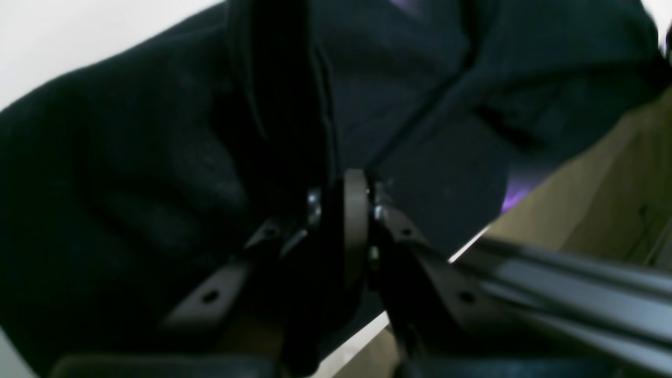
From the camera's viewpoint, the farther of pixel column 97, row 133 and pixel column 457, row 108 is pixel column 457, row 108.
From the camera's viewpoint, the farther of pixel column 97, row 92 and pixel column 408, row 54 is pixel column 408, row 54.
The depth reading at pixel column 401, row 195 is 0.160 m.
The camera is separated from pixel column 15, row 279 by 0.108 m.
